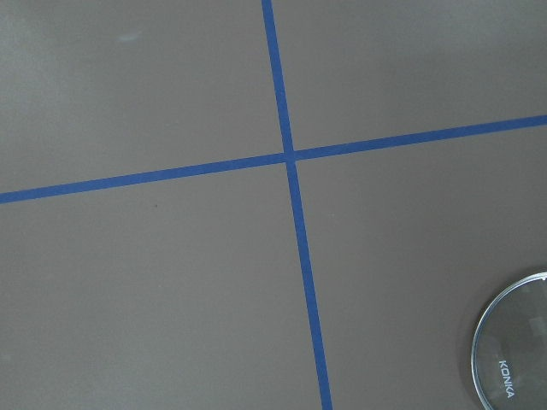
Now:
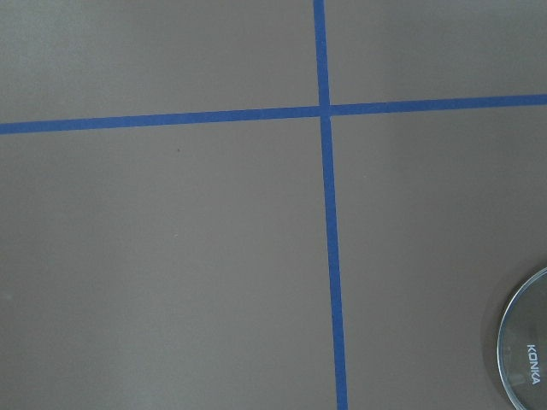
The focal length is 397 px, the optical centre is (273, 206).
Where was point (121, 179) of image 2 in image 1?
[104, 238]
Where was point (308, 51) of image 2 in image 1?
[269, 103]
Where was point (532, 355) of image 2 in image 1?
[504, 371]
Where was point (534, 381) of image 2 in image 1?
[509, 395]
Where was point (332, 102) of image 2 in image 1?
[295, 148]
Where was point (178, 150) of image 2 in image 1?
[155, 206]
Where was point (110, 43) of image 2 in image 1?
[83, 112]
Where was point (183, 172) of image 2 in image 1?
[161, 225]
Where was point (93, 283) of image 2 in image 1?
[86, 338]
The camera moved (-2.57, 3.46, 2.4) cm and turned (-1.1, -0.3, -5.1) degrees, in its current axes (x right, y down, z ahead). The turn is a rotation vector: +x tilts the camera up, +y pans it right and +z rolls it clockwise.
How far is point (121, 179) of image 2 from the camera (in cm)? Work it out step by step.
In image 1: (104, 238)
Lens distortion: small
Corrected for the turn = (104, 238) rotated by (1.1, 0.3, 5.1) degrees = (105, 215)
Parallax in y = 215 − 179 = 36 px
Pixels from centre = 215 − 206 = 9 px
Depth = (focal length × move down − pixels from centre × move ahead) / parallax = (397 × 3.46 − 9 × 2.4) / 36 = (1373.62 − 21.6) / 36 = 1352.02 / 36 = 37.6 cm
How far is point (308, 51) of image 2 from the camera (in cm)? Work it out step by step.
In image 1: (269, 103)
Lens distortion: small
Corrected for the turn = (269, 103) rotated by (1.1, 0.3, 5.1) degrees = (281, 95)
Parallax in y = 95 − 51 = 44 px
Pixels from centre = 95 − 206 = -111 px
Depth = (focal length × move down − pixels from centre × move ahead) / parallax = (397 × 3.46 − (-111) × 2.4) / 44 = (1373.62 − (-266.4)) / 44 = 1640.02 / 44 = 37.3 cm
